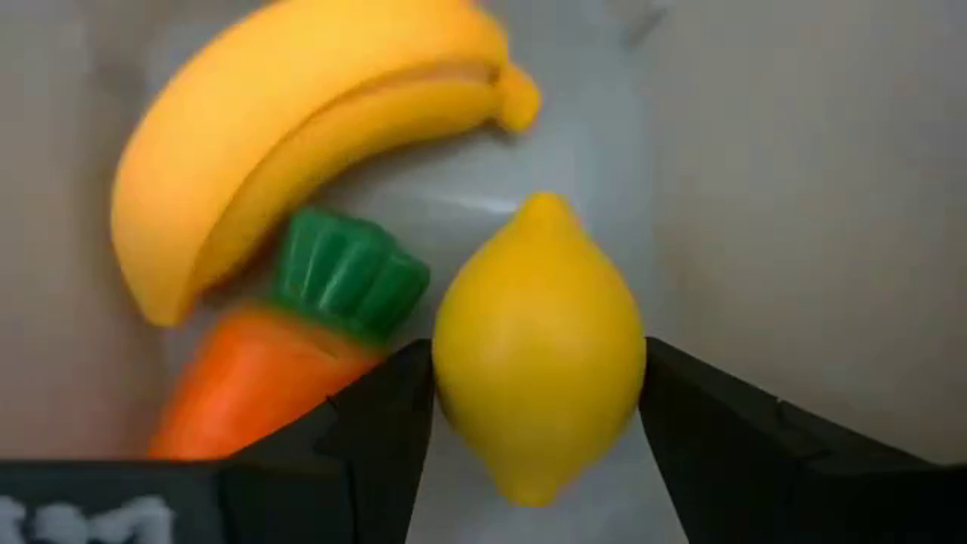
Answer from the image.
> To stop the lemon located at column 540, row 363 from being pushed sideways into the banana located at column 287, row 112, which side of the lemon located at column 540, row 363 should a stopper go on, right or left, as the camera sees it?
Left
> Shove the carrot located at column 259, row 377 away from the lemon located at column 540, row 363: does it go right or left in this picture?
Left
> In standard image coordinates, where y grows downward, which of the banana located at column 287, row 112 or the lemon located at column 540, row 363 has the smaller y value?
The banana
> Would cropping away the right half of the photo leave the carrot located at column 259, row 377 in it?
Yes
